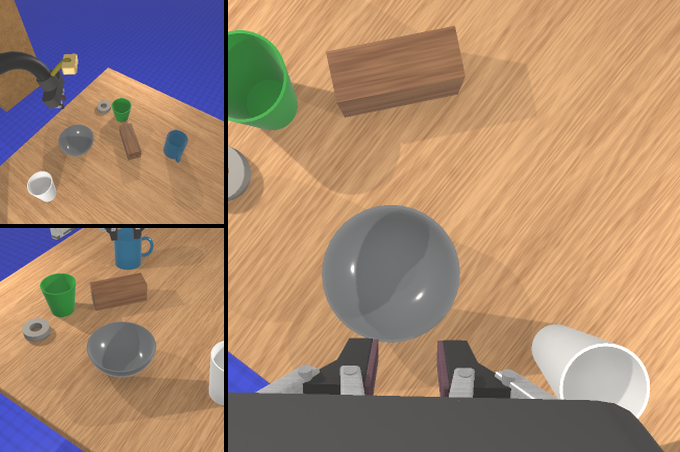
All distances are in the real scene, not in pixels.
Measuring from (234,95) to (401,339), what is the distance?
33.9cm

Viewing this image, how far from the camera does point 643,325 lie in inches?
19.62

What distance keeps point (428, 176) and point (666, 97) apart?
31.9cm

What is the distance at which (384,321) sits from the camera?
42.7 cm

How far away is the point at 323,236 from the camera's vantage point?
441 mm

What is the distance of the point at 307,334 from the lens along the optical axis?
17.28 inches

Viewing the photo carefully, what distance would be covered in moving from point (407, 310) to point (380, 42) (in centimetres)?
30.8

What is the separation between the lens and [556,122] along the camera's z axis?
1.577 feet

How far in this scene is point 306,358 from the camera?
43.9 centimetres

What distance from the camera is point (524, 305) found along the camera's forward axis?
47.7 cm

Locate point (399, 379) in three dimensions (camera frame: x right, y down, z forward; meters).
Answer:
(-0.069, 0.194, 0.455)

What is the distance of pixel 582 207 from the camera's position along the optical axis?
19.14 inches

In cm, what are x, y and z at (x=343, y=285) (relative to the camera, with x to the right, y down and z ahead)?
(-13.1, 7.1, 42.0)

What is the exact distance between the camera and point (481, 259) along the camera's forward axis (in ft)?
1.538

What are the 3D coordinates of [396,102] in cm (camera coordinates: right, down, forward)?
(-6.9, -14.8, 43.7)
